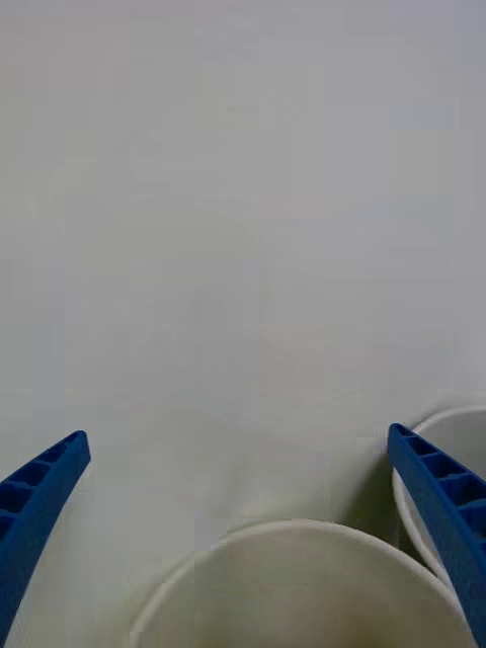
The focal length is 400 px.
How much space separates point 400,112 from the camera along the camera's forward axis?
0.913 ft

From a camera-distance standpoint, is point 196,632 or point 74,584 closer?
point 74,584

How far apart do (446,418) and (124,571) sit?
0.921 feet

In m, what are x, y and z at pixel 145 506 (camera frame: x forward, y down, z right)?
(0.233, 0.107, -0.057)

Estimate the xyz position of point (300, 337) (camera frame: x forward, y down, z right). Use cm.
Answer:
(26.7, 0.8, 3.9)

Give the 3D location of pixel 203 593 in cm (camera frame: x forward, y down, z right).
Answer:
(25.2, 17.1, -2.5)

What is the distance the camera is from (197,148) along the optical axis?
22.8 centimetres

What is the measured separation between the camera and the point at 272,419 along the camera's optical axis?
0.267 m

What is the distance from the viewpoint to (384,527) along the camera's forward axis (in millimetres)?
347

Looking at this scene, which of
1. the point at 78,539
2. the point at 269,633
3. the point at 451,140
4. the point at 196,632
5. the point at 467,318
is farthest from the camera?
the point at 467,318

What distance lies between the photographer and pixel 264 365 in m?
0.259

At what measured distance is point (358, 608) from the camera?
268mm

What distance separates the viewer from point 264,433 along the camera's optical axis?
266 millimetres

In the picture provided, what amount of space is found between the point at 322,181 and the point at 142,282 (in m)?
0.138

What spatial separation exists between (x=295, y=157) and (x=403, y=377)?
190 millimetres

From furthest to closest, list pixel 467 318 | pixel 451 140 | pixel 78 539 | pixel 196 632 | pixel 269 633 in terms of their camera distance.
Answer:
pixel 467 318 > pixel 451 140 > pixel 269 633 > pixel 196 632 > pixel 78 539

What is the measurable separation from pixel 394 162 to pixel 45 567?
33.6 centimetres

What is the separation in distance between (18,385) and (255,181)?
0.174 m

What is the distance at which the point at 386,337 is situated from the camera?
11.96 inches

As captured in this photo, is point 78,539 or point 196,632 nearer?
point 78,539

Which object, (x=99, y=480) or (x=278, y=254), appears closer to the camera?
(x=99, y=480)

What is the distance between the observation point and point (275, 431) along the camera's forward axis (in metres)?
0.270

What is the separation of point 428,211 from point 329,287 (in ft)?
0.351
